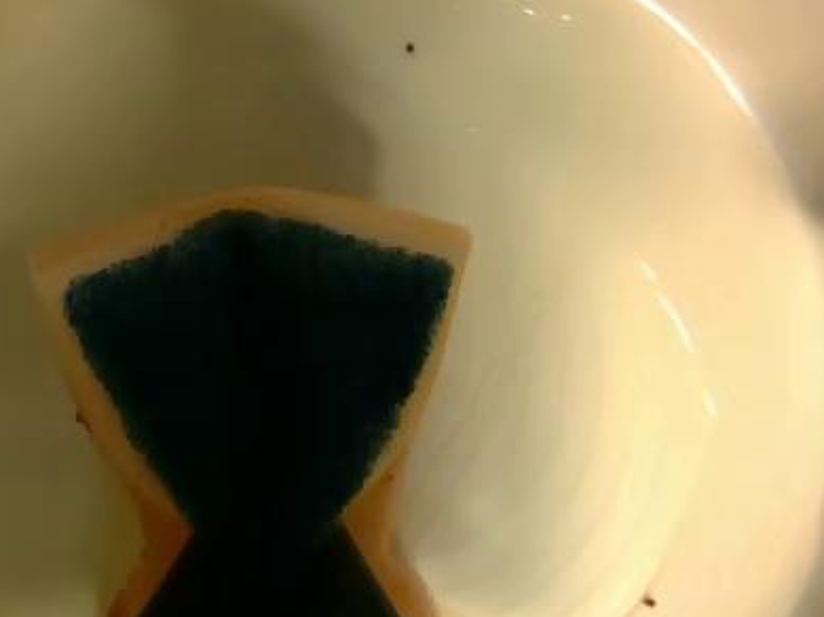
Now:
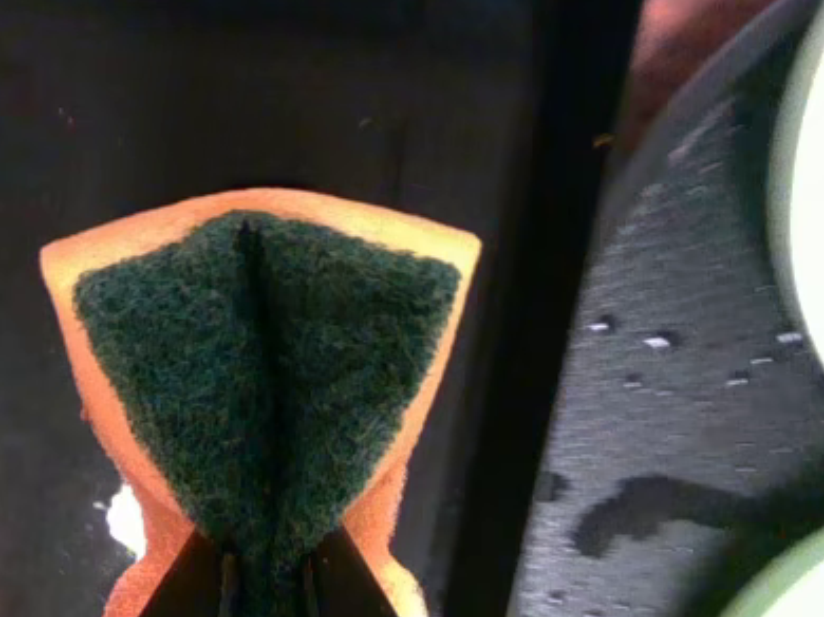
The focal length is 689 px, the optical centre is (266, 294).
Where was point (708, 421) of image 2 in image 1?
out of view
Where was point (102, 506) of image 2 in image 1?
out of view
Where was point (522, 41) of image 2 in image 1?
out of view
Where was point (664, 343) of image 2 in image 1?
out of view
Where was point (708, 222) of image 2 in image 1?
out of view
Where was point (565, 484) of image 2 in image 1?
out of view
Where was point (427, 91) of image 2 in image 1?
out of view
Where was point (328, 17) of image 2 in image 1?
out of view
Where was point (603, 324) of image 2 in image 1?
out of view
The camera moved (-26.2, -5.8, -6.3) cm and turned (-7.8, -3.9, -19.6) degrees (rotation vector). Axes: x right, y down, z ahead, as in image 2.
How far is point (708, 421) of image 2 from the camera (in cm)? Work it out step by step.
In image 1: out of view, so can't triangulate
Depth: about 19.8 cm
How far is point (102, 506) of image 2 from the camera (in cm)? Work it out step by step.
In image 1: out of view, so can't triangulate
Depth: about 19.3 cm
